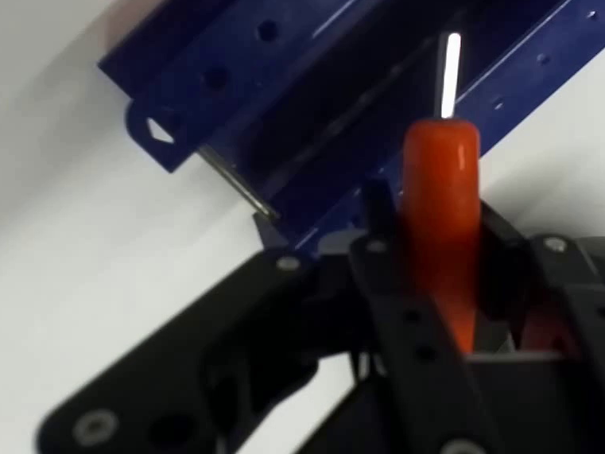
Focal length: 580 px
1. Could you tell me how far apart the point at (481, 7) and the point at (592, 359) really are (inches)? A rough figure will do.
It's about 9 inches.
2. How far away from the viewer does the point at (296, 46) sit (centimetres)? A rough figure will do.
It's roughly 22 centimetres from the lens.
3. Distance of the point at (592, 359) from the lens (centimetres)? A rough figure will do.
It's about 8 centimetres away.
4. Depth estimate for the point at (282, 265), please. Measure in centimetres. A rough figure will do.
It's roughly 12 centimetres from the lens.
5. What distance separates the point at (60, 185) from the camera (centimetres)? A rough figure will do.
Its depth is about 28 centimetres.
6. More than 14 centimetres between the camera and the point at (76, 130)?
yep
